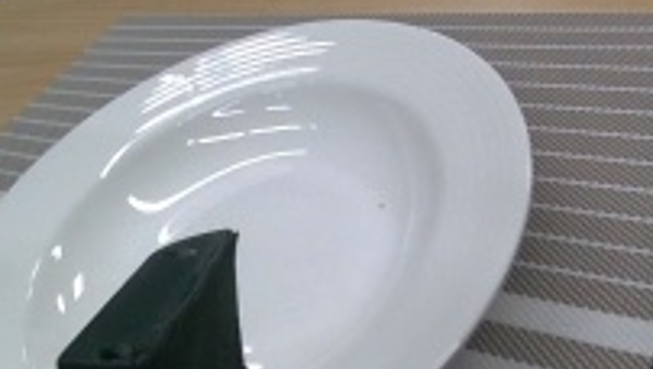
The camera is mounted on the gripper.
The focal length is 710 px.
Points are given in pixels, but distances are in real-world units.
Could you work out the distance between point (x=308, y=354) and point (x=166, y=325)? My estimate is 6.1 in.
Give me the range from the camera to point (x=308, y=354). Roughly 8.8 in.
i need the depth for point (x=470, y=92) 9.3 in, roughly.
Tell me the distance from the camera to point (x=75, y=43). 18.6 in.
Distance of point (x=476, y=202) relative to point (x=350, y=292)? The distance is about 2.2 in.
